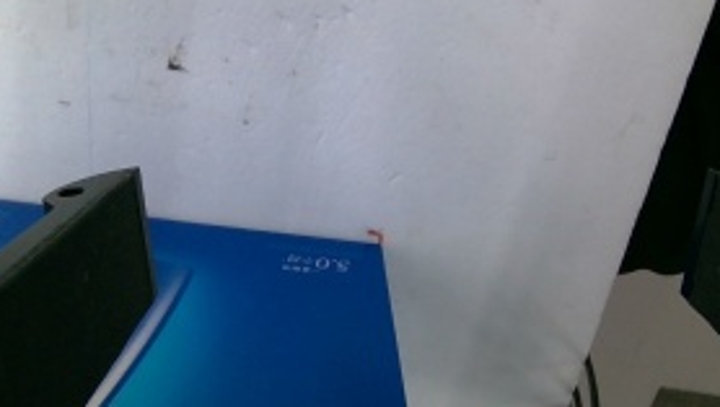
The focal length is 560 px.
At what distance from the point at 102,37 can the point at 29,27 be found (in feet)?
0.11

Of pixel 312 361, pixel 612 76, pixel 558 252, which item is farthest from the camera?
pixel 558 252

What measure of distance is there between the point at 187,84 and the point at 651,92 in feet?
0.77

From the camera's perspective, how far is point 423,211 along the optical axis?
30.4cm

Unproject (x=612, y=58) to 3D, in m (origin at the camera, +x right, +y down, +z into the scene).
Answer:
(0.127, -0.073, 0.278)

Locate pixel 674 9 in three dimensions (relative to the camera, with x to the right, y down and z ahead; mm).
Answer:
(155, -96, 270)

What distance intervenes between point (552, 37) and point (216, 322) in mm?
205

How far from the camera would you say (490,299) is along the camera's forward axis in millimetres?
329

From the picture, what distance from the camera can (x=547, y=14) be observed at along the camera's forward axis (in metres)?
0.27

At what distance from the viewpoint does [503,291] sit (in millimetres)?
327

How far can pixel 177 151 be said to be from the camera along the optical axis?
0.28 metres

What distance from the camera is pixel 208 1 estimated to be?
256mm

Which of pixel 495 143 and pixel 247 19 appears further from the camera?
pixel 495 143

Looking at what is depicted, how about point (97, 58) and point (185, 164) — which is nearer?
point (97, 58)

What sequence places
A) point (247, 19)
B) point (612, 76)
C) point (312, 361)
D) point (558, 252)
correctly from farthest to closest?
point (558, 252) → point (612, 76) → point (247, 19) → point (312, 361)

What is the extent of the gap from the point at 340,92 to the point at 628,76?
14.7 cm

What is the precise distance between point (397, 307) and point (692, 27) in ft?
0.70

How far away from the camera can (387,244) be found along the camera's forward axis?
0.31 m

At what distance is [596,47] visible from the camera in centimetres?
27.5

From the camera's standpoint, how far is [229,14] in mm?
258

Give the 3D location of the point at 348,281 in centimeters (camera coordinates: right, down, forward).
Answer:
(-0.5, 3.7, 26.9)

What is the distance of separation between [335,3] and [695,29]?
18.0 centimetres

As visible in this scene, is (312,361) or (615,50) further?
(615,50)
